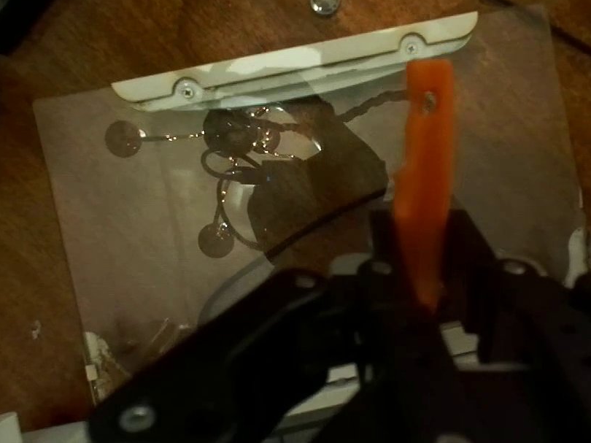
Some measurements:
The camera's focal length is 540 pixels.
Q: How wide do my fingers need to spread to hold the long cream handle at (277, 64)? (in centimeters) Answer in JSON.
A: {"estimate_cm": 2.7}
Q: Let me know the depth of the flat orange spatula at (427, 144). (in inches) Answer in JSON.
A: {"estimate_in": 5.8}
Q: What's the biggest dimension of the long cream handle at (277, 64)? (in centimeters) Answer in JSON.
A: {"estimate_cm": 18.2}
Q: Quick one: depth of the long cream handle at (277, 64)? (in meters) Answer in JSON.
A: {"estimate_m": 0.279}
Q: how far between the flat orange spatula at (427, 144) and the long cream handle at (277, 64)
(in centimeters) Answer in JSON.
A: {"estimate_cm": 15.0}
